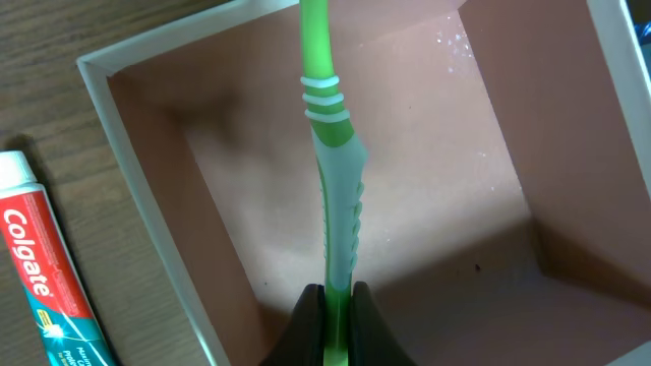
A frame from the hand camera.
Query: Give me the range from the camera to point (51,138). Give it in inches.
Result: 7.1
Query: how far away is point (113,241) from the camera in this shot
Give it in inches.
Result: 7.4
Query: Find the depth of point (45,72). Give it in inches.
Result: 7.1
